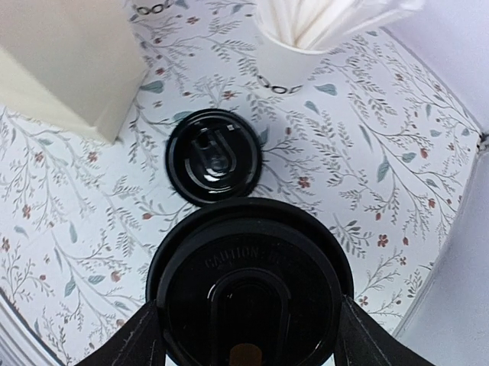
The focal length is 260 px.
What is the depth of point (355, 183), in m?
0.299
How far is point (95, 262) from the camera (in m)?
0.253
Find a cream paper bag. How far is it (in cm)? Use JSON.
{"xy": [73, 68], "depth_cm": 16.2}
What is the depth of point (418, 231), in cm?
29.6
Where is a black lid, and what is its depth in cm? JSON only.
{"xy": [212, 162], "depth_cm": 24.1}
